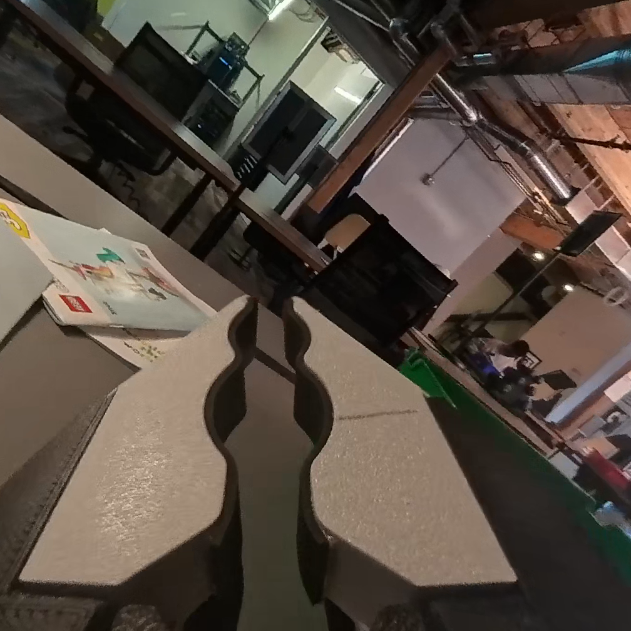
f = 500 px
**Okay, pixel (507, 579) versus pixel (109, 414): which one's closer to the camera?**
Pixel (507, 579)

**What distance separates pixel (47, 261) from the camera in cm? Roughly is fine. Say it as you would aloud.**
Thirty centimetres

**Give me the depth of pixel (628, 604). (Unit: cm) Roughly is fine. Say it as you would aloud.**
Six centimetres

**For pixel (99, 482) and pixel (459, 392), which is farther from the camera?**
Pixel (459, 392)

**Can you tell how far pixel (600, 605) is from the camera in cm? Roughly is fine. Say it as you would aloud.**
Six centimetres

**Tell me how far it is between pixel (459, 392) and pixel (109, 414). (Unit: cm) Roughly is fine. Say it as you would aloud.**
Thirty-four centimetres

